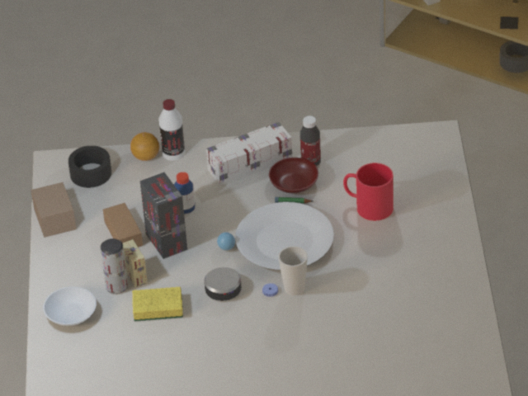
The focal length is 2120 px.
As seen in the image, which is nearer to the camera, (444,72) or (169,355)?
(169,355)

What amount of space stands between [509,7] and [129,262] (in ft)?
7.368

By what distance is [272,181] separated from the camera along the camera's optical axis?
5139 millimetres

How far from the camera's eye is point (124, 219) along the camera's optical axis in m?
5.025

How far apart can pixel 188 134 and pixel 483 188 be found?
94.5cm

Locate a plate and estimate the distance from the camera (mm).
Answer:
[283, 233], 5022 mm

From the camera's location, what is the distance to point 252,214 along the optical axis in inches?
198.90

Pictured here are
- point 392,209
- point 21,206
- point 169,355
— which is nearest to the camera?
point 169,355

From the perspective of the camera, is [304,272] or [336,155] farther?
[336,155]

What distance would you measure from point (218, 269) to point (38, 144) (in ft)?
6.109

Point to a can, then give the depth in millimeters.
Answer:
(114, 266), 4836 millimeters

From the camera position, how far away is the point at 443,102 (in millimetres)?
6688

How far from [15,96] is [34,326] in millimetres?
2085

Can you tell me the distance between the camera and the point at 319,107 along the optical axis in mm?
6698

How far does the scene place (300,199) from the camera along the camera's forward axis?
16.704 ft

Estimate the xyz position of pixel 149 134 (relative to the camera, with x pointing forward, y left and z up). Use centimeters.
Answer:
(522.1, 28.2, 15.8)

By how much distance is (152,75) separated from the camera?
685.7 centimetres

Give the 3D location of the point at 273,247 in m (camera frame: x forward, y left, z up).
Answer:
(4.987, -0.022, -0.116)

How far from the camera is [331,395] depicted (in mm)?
4635
